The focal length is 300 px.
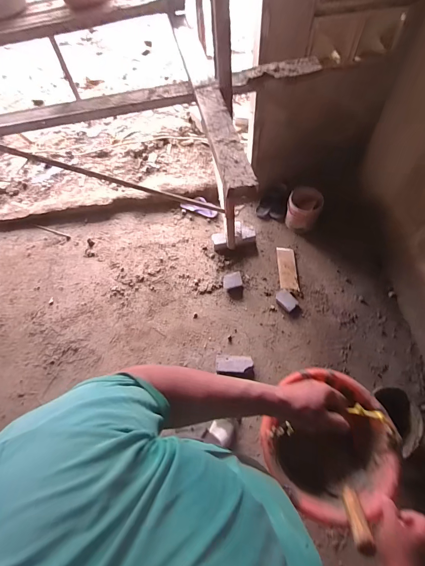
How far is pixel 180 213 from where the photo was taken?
6.254ft

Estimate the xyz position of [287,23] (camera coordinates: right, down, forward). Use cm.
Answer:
(28.3, -97.4, 114.5)

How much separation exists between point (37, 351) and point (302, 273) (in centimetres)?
146.7

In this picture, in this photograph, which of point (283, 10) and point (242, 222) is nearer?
point (283, 10)

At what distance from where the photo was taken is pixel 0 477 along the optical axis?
0.18 meters

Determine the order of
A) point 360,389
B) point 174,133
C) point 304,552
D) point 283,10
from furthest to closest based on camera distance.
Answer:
point 174,133 > point 283,10 > point 360,389 > point 304,552

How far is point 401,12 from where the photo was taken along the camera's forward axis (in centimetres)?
116.9

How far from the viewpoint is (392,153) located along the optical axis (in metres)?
1.47

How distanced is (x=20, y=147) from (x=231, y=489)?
282.0cm

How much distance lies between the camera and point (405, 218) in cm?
145.3

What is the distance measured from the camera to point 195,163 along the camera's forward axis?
2.04 metres

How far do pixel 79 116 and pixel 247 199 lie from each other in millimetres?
1109

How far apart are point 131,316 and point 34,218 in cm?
99.0

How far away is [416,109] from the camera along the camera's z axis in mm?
1292

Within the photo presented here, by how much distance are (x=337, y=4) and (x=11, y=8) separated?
1.26 meters

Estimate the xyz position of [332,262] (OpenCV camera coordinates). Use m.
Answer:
(0.669, -0.111, 1.694)

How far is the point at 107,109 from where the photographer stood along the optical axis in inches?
39.20

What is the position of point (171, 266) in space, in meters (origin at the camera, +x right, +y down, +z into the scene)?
(-0.236, -0.096, 1.759)

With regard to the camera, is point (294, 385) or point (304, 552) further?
point (294, 385)

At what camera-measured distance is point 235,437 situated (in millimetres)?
1326

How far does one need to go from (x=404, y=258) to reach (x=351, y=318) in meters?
0.39

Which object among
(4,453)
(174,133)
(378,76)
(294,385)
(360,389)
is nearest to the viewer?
(4,453)

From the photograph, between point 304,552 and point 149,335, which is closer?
point 304,552
